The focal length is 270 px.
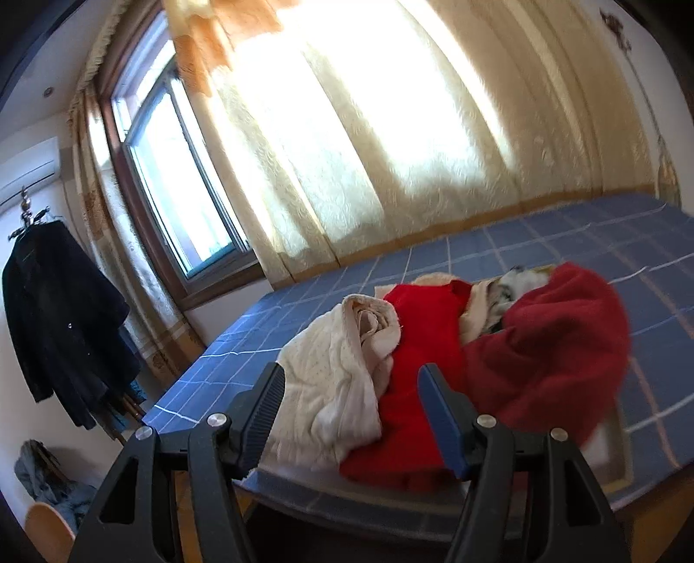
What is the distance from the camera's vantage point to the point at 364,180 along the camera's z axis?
575mm

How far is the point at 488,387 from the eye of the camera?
13.7 cm

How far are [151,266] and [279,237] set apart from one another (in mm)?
952

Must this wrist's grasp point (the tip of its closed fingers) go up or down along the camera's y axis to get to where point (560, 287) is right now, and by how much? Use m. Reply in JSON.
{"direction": "up", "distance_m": 0.044}

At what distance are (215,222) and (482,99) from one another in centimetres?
103.6

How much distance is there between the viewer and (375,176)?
0.559 m

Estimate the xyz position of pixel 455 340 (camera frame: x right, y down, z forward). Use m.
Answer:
(0.073, 0.029, 0.175)

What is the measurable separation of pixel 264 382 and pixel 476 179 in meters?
0.573

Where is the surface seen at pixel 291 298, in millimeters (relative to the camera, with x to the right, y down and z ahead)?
(-157, 0, 694)

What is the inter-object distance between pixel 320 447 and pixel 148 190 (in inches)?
60.89

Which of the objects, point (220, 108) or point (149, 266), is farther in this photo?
point (149, 266)

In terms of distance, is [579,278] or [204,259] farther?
[204,259]

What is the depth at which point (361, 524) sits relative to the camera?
0.463 feet

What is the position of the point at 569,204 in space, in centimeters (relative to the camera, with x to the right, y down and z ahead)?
(49.9, -21.5, 42.7)

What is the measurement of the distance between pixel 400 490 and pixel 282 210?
68.9 centimetres

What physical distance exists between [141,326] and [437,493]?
157.0cm

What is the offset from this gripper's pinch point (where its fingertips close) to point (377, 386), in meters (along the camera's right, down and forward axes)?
(0.016, 0.020, 0.036)

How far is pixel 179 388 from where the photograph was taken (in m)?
0.490

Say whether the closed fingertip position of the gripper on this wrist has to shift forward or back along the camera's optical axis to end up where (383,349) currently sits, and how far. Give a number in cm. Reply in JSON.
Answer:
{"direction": "forward", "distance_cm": 5.2}

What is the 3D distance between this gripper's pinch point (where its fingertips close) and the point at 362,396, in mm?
35

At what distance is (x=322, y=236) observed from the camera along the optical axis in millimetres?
702

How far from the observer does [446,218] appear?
0.569m

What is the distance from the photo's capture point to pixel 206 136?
0.607 metres

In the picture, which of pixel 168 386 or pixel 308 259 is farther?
pixel 168 386

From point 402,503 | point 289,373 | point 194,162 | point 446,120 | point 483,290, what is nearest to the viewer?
point 402,503

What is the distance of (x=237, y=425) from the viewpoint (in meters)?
0.071

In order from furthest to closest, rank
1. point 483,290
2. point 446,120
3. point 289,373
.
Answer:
point 446,120 > point 483,290 > point 289,373
